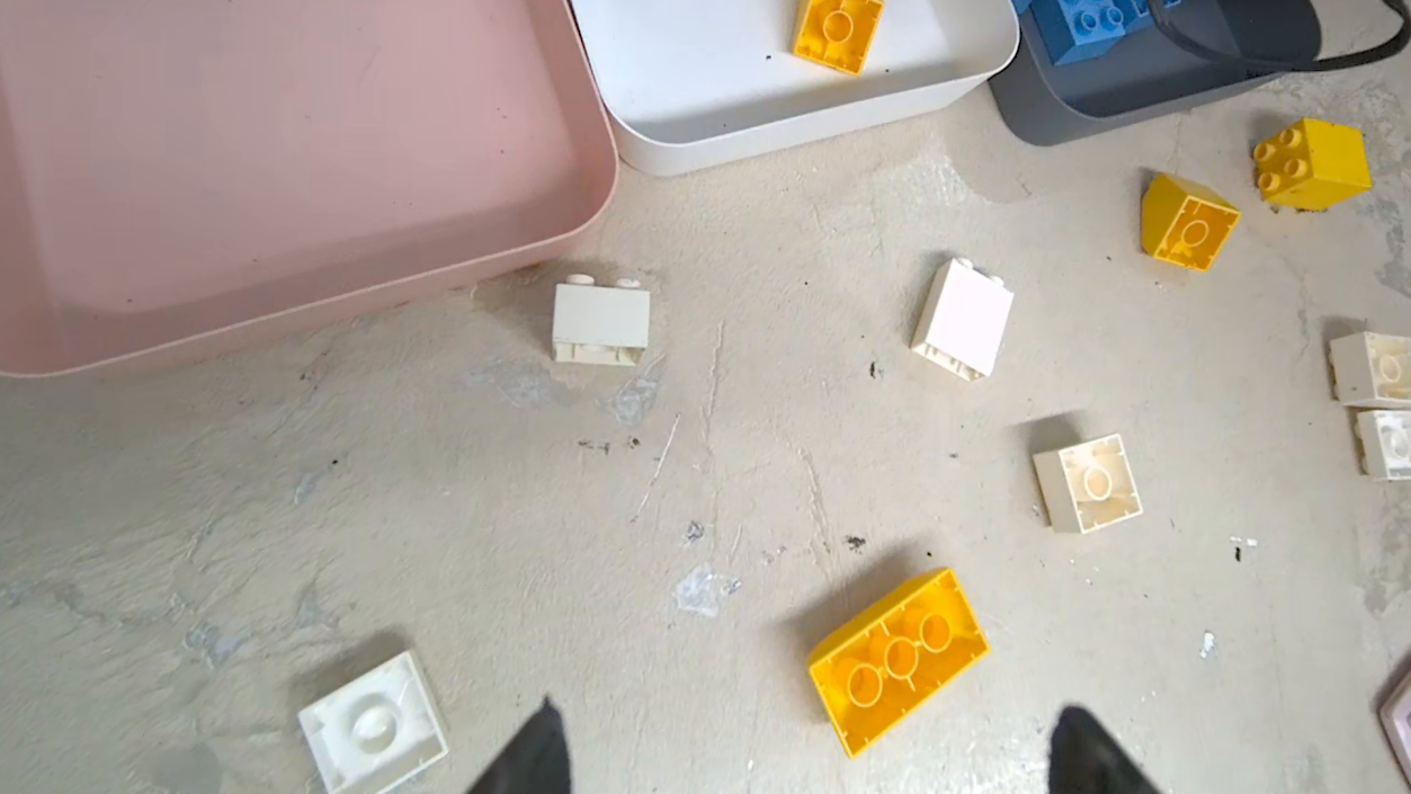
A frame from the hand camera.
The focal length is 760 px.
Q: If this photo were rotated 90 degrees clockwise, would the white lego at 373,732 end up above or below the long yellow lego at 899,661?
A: above
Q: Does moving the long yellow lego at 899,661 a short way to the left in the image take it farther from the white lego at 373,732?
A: no
